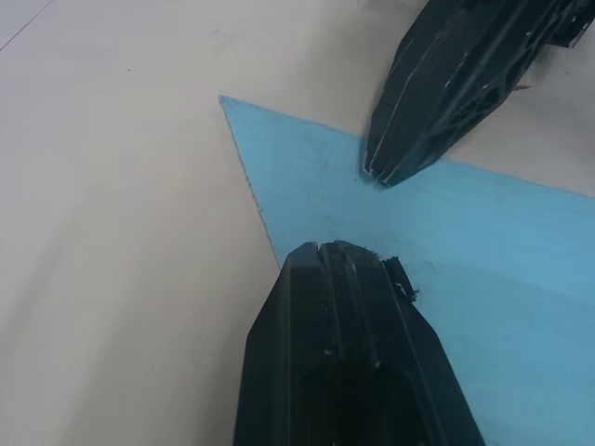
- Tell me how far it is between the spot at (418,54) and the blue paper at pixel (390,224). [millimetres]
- It's about 45 mm.
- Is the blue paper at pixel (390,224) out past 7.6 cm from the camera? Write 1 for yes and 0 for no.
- 1
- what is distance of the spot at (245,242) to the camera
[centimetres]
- Estimated at 9.9 cm.
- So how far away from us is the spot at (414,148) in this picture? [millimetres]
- Approximately 94 mm.
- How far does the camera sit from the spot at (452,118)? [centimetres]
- 9.0 cm.
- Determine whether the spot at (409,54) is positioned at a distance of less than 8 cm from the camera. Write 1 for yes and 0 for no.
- 0
